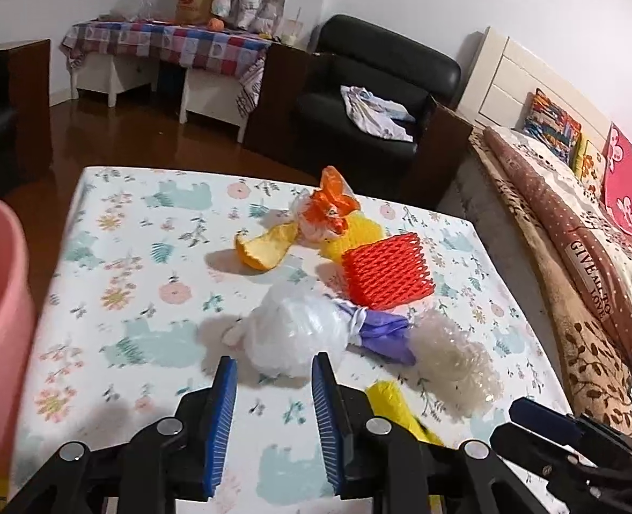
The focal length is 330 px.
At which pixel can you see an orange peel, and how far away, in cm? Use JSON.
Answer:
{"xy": [264, 247], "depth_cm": 27.5}

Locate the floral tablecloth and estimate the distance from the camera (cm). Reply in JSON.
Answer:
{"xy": [142, 258], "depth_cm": 23.4}

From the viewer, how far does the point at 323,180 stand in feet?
0.962

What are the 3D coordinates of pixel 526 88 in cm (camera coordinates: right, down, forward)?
(122.9, -96.5, 141.9)

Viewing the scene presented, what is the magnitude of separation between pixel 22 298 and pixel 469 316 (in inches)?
15.47

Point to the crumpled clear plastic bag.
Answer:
(299,331)

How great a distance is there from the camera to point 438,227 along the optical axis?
435 mm

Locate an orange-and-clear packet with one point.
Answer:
[328,210]

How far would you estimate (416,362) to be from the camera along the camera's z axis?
25.0 centimetres

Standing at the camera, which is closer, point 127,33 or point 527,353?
point 527,353

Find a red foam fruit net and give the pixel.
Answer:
(388, 269)

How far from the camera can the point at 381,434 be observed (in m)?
0.074

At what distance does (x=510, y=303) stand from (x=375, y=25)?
1.795m

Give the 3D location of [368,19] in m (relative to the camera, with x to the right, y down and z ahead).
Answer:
(0.353, -1.393, 1.559)

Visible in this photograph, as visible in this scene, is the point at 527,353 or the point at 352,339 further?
the point at 527,353

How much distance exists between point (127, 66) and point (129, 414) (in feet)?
6.719

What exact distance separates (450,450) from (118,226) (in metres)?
0.280

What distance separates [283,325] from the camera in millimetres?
174

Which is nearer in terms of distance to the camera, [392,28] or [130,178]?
[130,178]

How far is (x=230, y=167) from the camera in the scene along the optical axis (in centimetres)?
134.6

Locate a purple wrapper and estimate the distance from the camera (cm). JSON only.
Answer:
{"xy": [385, 331], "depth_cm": 24.0}

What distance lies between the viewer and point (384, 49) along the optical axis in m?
1.507

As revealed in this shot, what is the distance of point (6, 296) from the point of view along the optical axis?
4.95 inches
